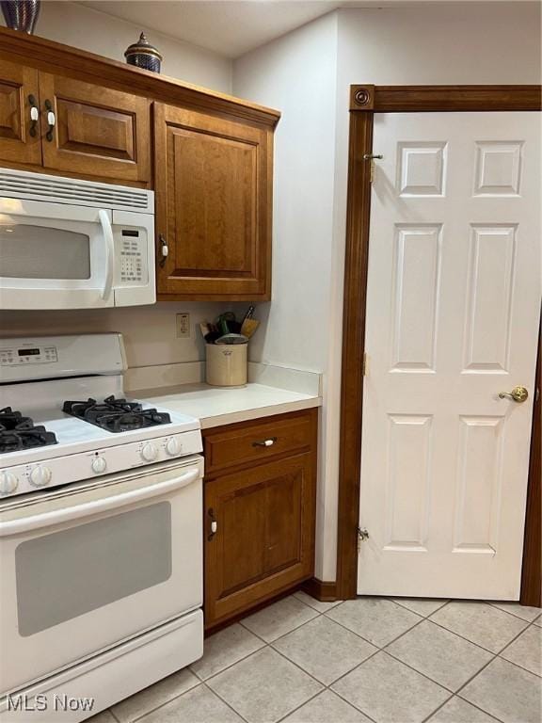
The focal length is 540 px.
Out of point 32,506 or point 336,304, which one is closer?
point 32,506

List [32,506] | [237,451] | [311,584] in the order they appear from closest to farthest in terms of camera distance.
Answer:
[32,506] < [237,451] < [311,584]

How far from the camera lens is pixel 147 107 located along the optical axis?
2.04 meters

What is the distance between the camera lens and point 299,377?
7.94 feet

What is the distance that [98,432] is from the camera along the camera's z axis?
1.73 meters

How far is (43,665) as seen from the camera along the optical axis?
1.58 meters

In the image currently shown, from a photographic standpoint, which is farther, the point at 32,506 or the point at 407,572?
the point at 407,572

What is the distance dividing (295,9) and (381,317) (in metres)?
1.28

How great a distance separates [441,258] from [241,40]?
4.41 feet

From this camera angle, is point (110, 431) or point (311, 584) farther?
point (311, 584)

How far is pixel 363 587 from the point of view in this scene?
2.43 m

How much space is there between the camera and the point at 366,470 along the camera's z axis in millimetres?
2373

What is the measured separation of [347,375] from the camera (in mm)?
2318

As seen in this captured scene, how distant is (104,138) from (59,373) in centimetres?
88

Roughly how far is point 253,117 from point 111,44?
65cm

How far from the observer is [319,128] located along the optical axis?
2.26m

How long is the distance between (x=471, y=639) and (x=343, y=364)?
1.21m

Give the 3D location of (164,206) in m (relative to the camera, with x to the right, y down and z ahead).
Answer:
(-0.42, -0.61, 2.13)

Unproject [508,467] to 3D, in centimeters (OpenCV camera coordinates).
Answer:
(102, 45, 232)

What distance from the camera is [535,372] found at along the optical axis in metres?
2.26

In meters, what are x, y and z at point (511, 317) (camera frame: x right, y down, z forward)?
(0.99, -0.18, 2.23)

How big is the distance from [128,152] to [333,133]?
0.83m

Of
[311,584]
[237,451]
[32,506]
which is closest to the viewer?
[32,506]
